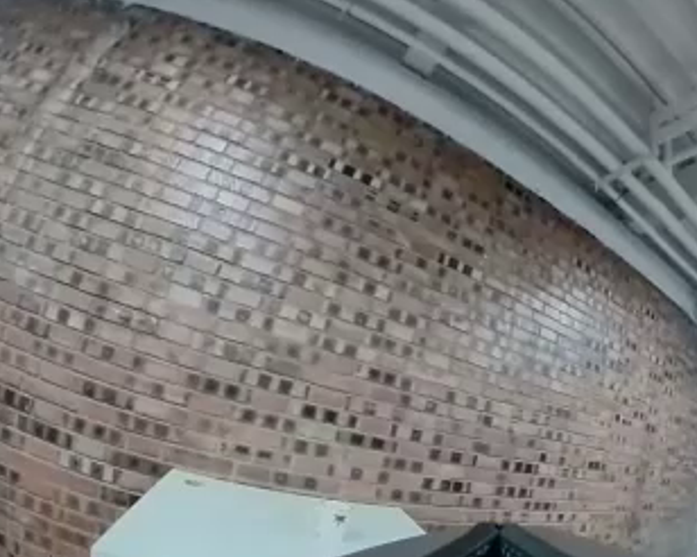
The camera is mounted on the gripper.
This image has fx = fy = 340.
The surface at (505, 234) is at a depth of 1.5 m.
The table seen at (227, 530) is at a depth of 0.7 m.
The surface at (295, 295) is at a depth of 1.3 m.
The surface at (288, 408) is at a depth of 1.1 m.
The surface at (686, 347) is at a depth of 1.7 m.
